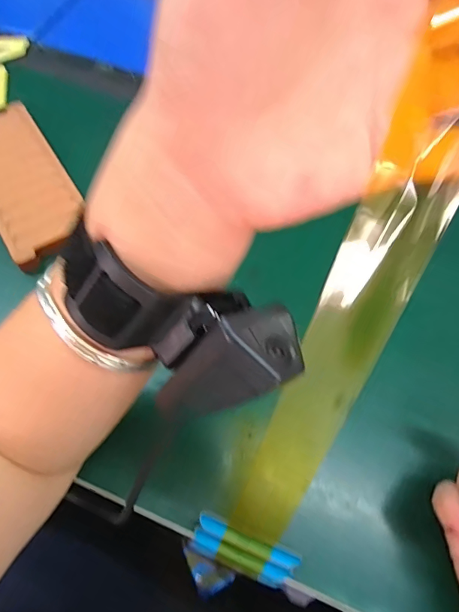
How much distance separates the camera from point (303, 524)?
27.4 cm

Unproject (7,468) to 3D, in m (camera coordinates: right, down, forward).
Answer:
(-0.112, 0.082, 0.207)

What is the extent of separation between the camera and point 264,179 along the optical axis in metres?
0.132

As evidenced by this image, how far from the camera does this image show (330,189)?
0.470 ft

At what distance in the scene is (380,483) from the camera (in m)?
0.295

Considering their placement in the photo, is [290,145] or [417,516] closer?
[290,145]

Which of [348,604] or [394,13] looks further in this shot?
[348,604]

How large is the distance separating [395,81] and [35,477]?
0.238m

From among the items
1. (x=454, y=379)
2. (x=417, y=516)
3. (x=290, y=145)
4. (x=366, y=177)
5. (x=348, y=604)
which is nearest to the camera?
(x=290, y=145)

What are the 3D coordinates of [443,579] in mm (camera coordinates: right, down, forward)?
(129, 167, 271)

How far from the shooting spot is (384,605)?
26.1 cm

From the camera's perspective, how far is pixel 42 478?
0.737 ft

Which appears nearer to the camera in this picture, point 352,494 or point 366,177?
point 366,177

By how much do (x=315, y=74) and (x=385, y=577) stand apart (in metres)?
0.280

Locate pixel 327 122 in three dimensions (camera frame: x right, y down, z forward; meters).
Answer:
(0.029, -0.056, 0.136)

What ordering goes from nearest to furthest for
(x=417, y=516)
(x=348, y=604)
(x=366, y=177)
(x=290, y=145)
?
(x=290, y=145) < (x=366, y=177) < (x=348, y=604) < (x=417, y=516)

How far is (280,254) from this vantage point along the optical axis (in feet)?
0.631

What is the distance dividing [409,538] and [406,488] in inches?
1.17

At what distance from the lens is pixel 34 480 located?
219 mm

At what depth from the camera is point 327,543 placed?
0.896 ft

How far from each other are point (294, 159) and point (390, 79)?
46 mm

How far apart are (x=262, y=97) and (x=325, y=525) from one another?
257 millimetres

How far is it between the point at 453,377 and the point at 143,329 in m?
0.266
